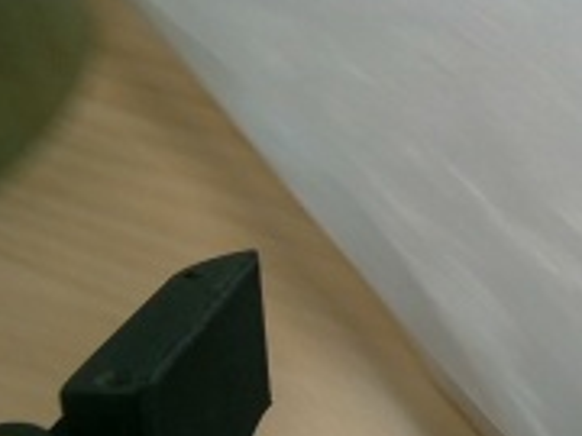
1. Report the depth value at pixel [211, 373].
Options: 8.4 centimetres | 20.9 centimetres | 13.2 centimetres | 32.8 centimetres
8.4 centimetres
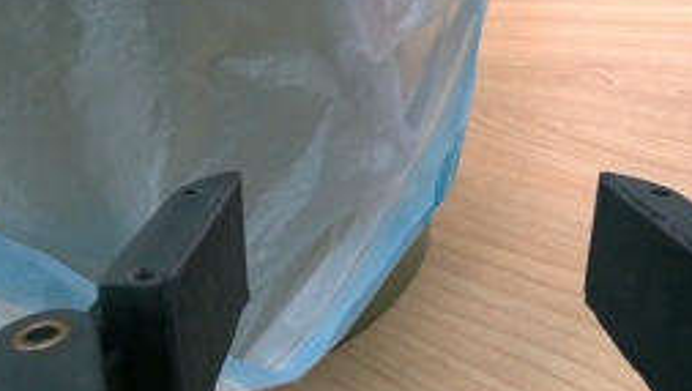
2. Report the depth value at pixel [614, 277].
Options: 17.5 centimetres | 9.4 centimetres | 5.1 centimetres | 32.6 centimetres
9.4 centimetres
